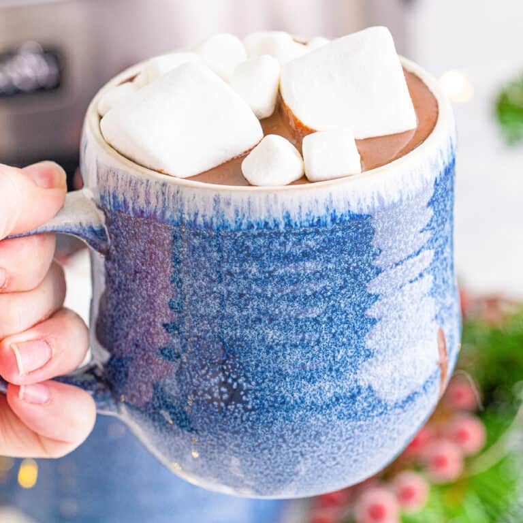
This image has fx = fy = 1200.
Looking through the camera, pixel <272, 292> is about 28.4 cm away.
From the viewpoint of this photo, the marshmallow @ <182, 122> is 29.2 cm away.
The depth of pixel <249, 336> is 29.0 cm.
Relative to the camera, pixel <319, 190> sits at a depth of 27.7 cm.
